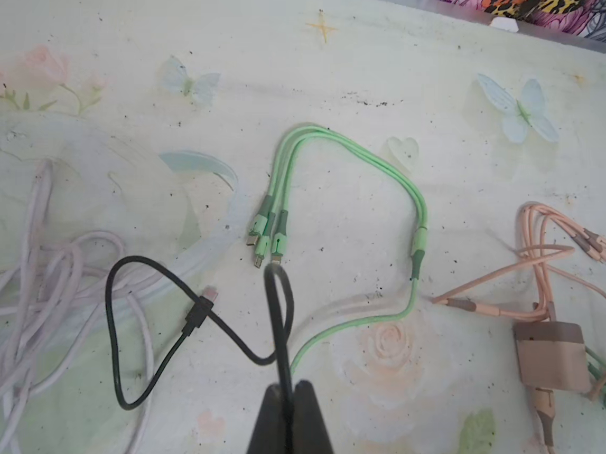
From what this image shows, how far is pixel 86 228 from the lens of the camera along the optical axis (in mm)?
215

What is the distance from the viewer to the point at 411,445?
257mm

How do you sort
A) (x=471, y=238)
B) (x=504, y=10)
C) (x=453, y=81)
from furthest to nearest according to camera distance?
(x=504, y=10), (x=453, y=81), (x=471, y=238)

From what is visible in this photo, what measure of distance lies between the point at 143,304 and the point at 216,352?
0.052 metres

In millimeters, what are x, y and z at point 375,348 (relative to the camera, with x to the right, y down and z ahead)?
(52, 82, 266)

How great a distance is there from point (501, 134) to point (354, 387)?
0.297 m

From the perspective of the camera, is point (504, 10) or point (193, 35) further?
point (504, 10)

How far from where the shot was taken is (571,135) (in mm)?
435

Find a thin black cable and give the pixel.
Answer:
(198,319)

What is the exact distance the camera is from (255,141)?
27.4cm

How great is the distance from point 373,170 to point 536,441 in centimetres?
23.7

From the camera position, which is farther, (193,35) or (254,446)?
(193,35)

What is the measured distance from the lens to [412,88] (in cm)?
35.5

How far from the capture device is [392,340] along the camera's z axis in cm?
27.3

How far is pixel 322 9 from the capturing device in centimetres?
33.9

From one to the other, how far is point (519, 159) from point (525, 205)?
51mm

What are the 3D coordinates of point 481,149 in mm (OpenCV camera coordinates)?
(182, -76, 369)

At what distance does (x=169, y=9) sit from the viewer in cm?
27.6
